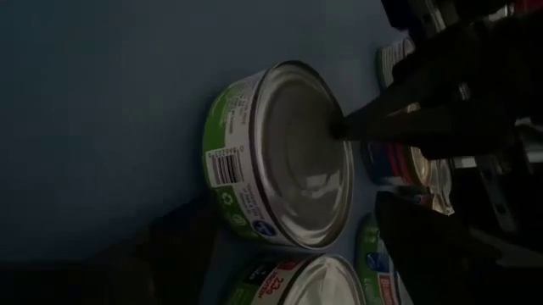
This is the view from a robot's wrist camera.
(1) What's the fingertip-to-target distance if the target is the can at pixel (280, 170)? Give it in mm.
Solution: 15 mm
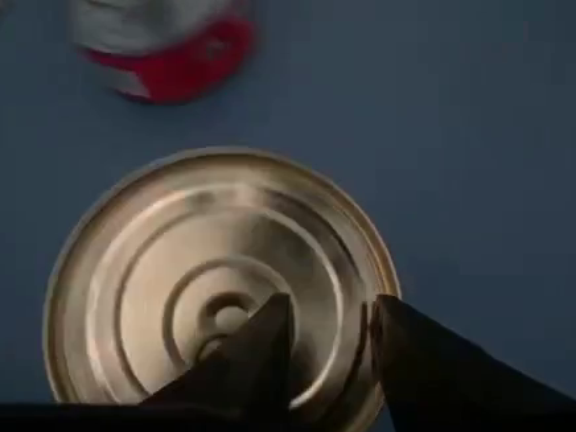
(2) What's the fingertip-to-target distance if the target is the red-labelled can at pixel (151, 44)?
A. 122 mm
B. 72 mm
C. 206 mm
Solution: A. 122 mm
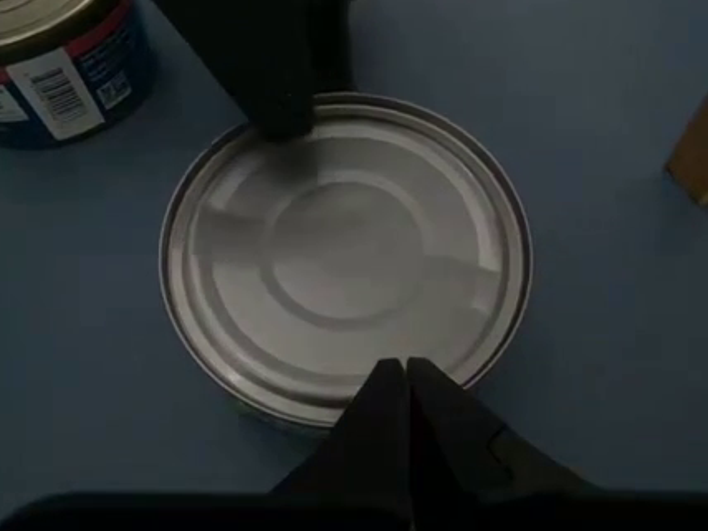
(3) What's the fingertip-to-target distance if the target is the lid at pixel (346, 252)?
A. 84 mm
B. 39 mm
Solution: B. 39 mm
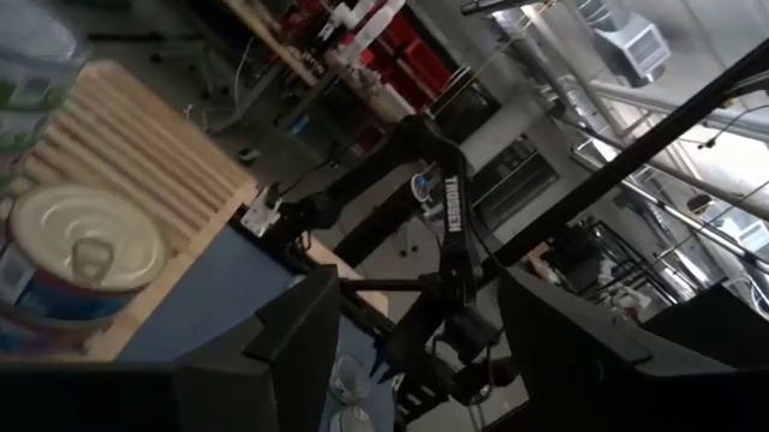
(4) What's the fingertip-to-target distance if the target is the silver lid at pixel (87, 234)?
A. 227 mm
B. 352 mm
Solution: A. 227 mm
